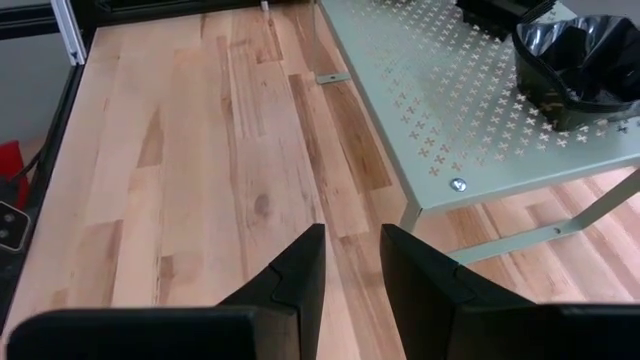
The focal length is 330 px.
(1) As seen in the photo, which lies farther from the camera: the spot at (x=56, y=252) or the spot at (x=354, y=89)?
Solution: spot at (x=354, y=89)
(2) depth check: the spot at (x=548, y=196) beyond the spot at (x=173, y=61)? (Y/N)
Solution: N
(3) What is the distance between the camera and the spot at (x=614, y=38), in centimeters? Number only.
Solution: 23.4
